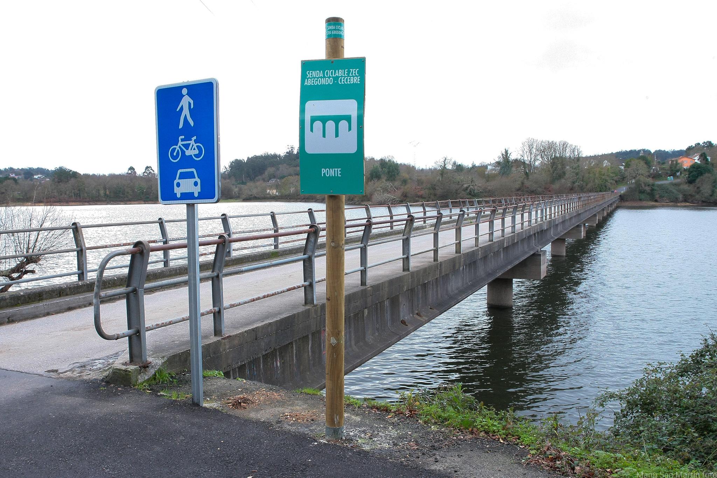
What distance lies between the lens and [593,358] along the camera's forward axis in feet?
51.7

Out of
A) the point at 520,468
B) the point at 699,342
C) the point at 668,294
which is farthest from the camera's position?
the point at 668,294

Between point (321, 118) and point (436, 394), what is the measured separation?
3.48 m

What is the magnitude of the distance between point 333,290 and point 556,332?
55.8ft

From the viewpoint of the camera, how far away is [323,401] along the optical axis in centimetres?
496

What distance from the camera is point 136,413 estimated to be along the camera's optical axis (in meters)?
4.34

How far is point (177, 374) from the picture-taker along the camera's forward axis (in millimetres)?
5273

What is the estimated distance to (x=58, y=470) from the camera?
3.44 meters

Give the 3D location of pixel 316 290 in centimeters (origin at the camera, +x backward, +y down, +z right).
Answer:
(-873, 80, -66)

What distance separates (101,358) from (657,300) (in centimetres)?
2260

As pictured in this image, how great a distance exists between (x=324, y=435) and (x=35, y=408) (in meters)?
2.35

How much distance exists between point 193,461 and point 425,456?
1.51m

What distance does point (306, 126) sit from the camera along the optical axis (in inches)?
146

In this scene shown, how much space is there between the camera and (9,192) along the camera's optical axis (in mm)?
19812

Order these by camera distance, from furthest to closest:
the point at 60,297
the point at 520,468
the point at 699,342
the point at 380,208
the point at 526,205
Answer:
the point at 380,208
the point at 526,205
the point at 699,342
the point at 60,297
the point at 520,468

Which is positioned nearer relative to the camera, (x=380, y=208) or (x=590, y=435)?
(x=590, y=435)

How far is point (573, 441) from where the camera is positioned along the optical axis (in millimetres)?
4449

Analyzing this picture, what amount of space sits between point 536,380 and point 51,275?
37.2 feet

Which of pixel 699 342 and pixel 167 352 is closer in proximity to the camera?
pixel 167 352

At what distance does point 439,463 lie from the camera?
3.63m

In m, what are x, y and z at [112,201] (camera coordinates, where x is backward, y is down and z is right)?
(-46.16, -3.08, -20.28)

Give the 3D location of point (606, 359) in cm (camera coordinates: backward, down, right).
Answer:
(-1553, 335, 687)

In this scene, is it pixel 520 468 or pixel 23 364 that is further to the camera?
pixel 23 364
